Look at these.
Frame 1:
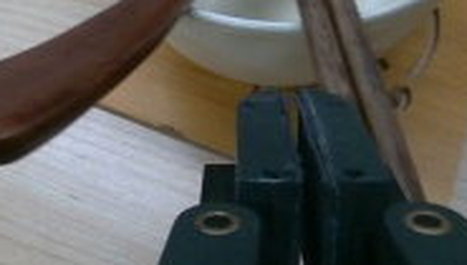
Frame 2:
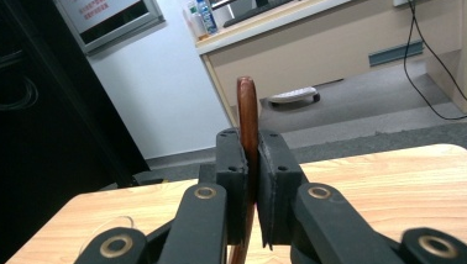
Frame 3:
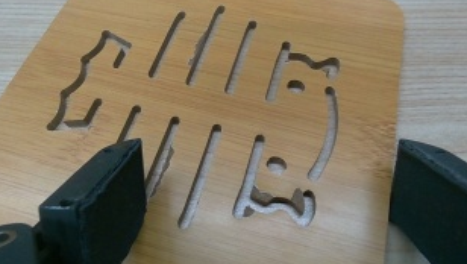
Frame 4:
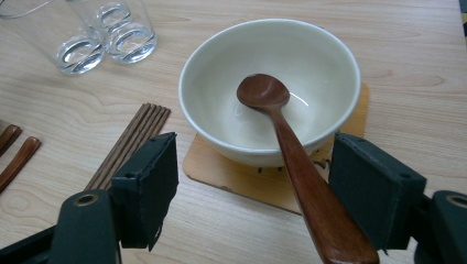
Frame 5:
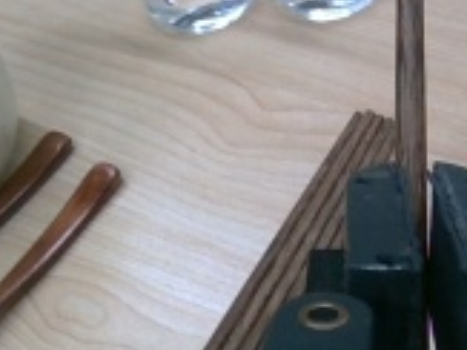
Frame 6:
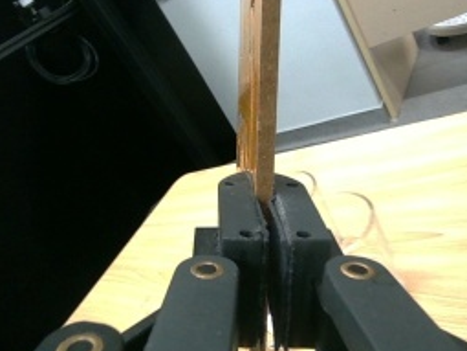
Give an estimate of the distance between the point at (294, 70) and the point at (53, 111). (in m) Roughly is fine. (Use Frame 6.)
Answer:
0.98
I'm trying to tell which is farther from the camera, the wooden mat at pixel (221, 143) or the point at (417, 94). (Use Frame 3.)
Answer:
point at (417, 94)
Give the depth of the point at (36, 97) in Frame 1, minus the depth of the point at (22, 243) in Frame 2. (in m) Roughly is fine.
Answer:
-1.21
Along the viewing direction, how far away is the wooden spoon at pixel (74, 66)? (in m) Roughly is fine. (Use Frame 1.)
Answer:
0.09
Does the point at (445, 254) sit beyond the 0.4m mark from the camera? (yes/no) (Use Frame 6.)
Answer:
no
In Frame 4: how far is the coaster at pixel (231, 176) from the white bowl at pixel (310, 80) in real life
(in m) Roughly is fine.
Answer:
0.10
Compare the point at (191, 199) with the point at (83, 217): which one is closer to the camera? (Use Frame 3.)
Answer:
point at (83, 217)
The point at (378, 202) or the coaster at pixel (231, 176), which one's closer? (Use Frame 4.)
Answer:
point at (378, 202)
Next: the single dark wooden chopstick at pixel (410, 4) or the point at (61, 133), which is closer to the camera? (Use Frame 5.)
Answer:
single dark wooden chopstick at pixel (410, 4)
